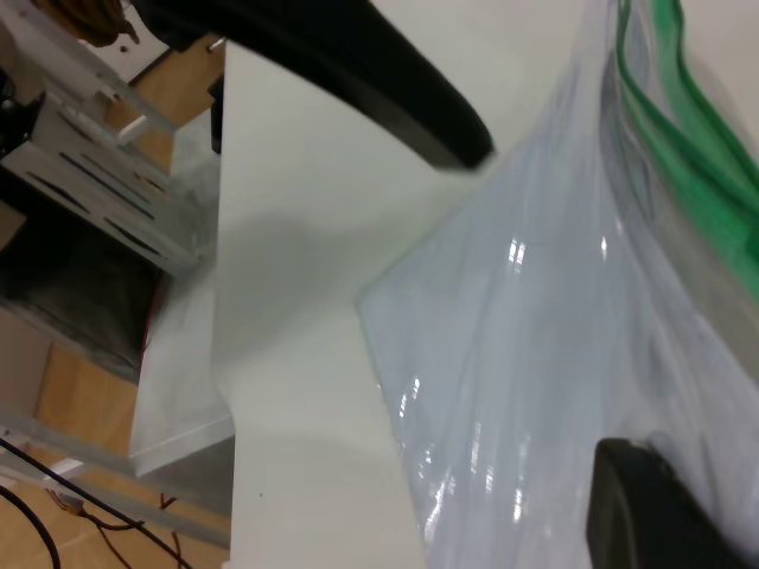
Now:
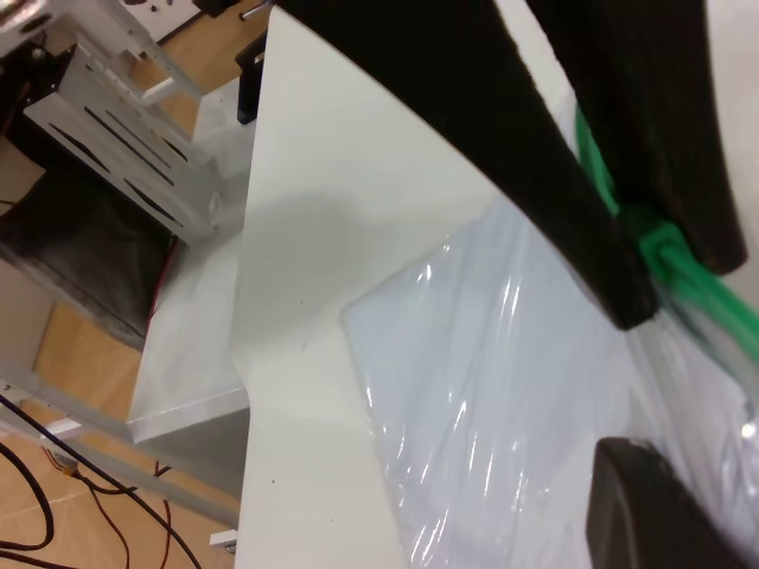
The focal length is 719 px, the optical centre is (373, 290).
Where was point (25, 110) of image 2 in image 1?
[2, 161]
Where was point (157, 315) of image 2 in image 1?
[149, 348]
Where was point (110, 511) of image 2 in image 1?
[120, 548]
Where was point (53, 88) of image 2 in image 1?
[26, 137]
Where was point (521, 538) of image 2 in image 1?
[489, 516]
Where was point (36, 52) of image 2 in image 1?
[5, 104]
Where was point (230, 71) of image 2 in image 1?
[200, 104]
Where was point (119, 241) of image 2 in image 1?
[105, 279]
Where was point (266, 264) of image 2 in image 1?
[241, 286]
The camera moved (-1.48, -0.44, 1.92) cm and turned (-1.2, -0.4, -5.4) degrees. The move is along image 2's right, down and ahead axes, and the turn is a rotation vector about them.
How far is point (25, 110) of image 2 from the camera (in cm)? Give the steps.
Same point in image 1: (2, 161)
Lens distortion: small
Corrected for the turn = (2, 161) rotated by (1.2, 0.4, 5.4) degrees = (21, 112)
Shift in x = 21 - 25 = -4 px, too small to triangulate
Estimated depth: about 95.3 cm
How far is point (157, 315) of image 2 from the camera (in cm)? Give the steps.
Same point in image 1: (149, 348)
Lens distortion: small
Corrected for the turn = (149, 348) rotated by (1.2, 0.4, 5.4) degrees = (151, 312)
Shift in x = 151 - 157 = -6 px, too small to triangulate
Estimated depth: about 111.7 cm
